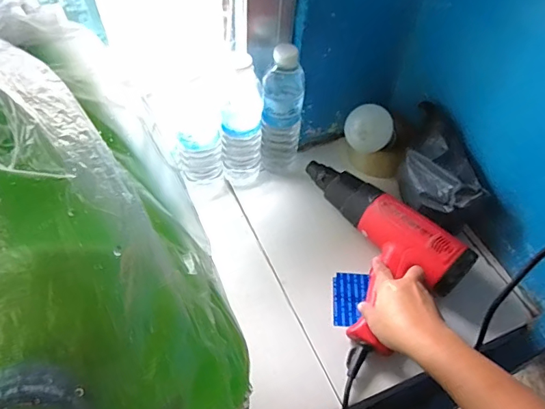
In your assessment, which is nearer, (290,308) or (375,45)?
(290,308)

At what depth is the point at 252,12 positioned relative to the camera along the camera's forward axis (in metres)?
0.596

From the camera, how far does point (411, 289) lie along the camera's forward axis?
0.494m

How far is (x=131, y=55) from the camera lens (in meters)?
0.543

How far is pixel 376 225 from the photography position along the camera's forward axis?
2.001 feet

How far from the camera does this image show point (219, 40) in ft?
1.829

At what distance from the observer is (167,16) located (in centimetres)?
53.7

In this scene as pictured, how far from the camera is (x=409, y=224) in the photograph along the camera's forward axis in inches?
23.22

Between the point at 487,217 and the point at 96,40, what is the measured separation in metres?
0.560

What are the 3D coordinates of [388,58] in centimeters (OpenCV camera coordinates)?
(17.2, -21.6, 68.8)

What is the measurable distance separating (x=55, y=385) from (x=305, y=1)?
0.546 meters

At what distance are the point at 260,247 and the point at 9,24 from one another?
1.550ft

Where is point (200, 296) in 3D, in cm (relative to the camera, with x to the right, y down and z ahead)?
(-3.0, 3.8, 18.3)

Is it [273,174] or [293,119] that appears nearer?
[293,119]

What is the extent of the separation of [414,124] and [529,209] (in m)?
0.215

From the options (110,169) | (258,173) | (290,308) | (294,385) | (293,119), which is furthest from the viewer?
(258,173)

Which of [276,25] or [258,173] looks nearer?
[276,25]

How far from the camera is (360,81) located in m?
0.711

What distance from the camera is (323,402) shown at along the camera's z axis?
511 mm

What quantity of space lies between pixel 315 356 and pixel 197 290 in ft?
1.327

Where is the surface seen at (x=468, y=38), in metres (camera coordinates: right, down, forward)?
(0.247, -0.208, 0.587)

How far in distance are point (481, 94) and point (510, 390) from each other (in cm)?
38.0

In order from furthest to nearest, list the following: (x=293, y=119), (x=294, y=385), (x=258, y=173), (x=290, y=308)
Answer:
(x=258, y=173) > (x=293, y=119) > (x=290, y=308) > (x=294, y=385)
